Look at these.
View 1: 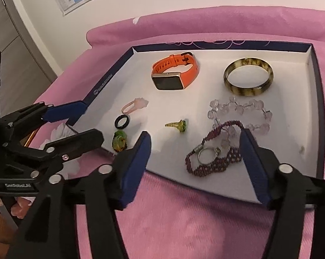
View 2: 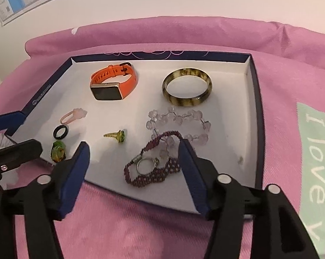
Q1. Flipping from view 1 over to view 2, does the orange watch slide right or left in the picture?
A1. Left.

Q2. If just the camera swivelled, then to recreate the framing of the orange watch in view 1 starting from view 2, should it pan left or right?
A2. Left.

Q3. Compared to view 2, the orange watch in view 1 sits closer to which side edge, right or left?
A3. Right.

